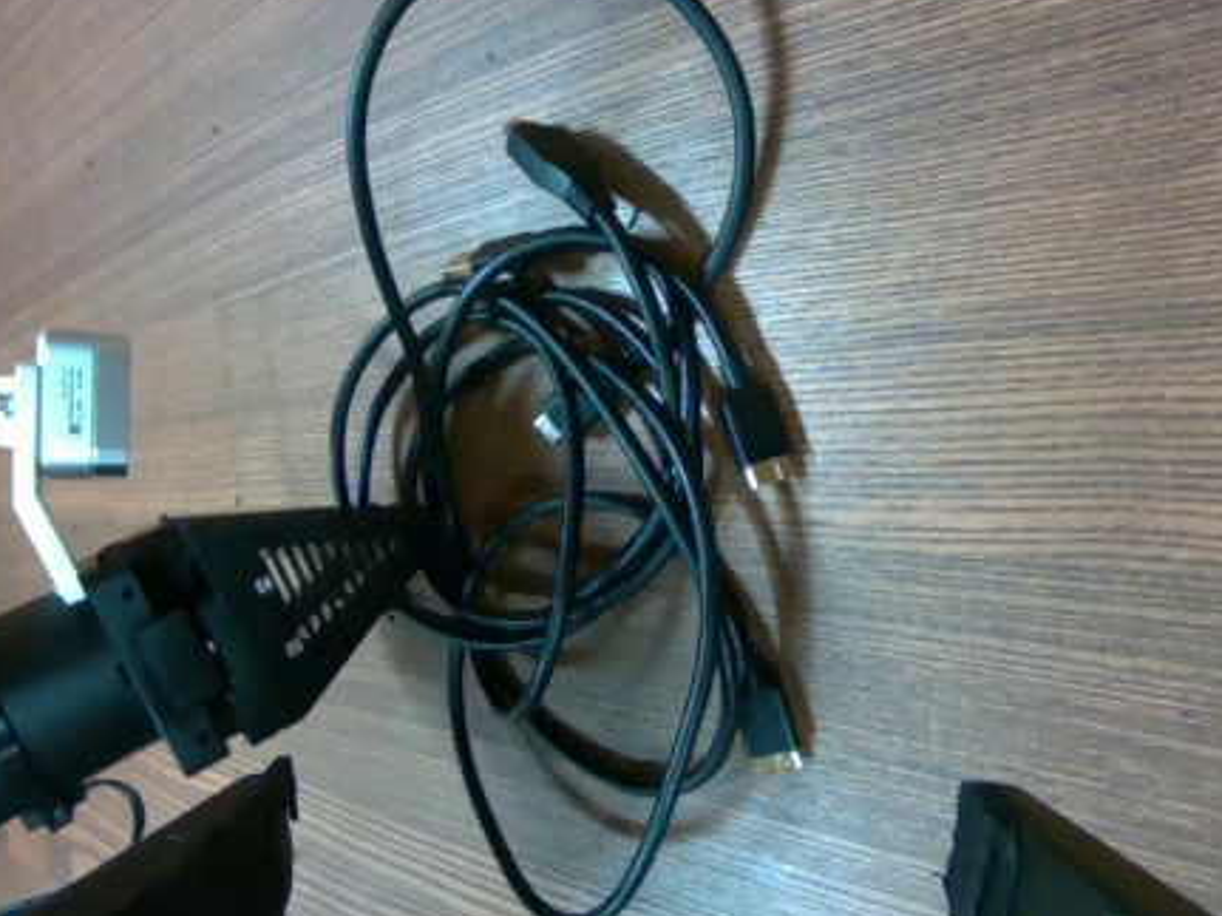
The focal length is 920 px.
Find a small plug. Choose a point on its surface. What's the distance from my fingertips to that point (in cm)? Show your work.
Where the fingertips would meet: pixel (632, 826), depth ≈ 9.5 cm
Small plug: pixel (752, 415), depth ≈ 24.8 cm
Forward = object depth − fingertip depth = 24.8 − 9.5 = 15.3 cm
Right of the fingertips ≈ 3.2 cm
Down from the fingertips ≈ -5.4 cm
Straight-line distance = √(forward² + right² + down²) = √(15.3² + 3.2² + (-5.4)²) = 16.5 cm
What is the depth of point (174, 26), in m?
0.412
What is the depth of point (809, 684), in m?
0.254
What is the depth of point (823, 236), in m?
0.235
